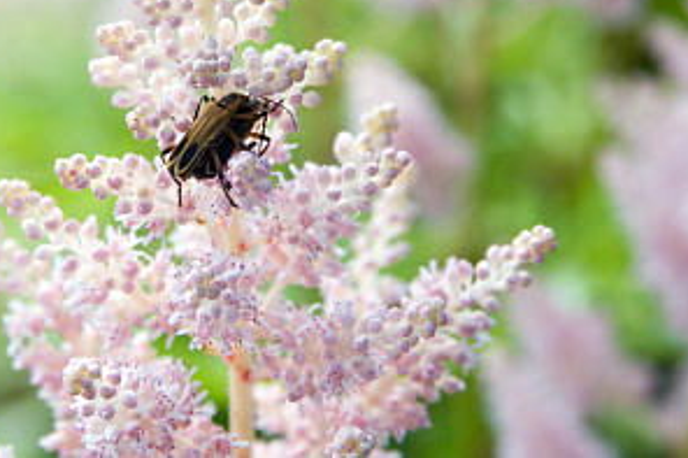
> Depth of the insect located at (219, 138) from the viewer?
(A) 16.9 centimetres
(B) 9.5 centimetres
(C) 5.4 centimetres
A
